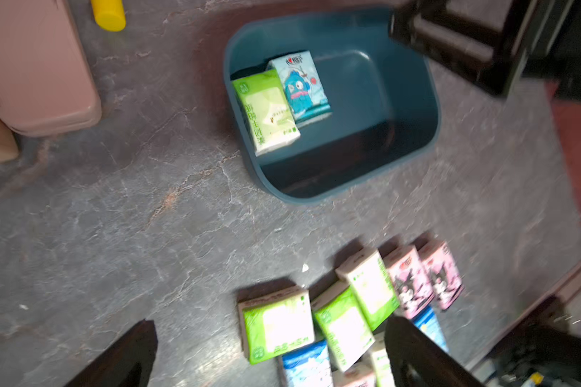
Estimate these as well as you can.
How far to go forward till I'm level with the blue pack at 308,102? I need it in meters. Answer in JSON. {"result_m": 0.22}
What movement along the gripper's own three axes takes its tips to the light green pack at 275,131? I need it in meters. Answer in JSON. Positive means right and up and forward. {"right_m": 0.00, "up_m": 0.03, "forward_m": 0.19}
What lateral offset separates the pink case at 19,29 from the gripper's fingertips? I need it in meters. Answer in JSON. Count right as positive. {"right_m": -0.20}
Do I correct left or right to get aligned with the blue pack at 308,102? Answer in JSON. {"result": "right"}
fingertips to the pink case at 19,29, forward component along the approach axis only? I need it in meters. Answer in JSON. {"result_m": 0.16}
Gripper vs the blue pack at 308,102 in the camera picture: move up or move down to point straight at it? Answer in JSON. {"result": "up"}
